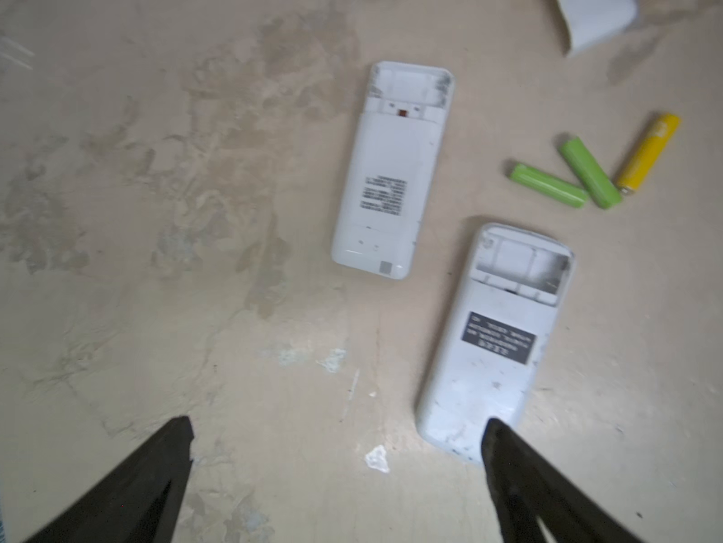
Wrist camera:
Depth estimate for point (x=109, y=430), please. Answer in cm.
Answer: 24.7 centimetres.
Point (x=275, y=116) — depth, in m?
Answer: 0.220 metres.
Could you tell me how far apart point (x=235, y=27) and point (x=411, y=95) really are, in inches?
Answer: 5.9 inches.
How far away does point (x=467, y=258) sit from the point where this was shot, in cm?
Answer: 20.7 centimetres.
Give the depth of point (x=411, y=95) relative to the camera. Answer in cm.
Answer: 19.6 centimetres.
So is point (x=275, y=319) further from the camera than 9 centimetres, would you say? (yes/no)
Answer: Yes.
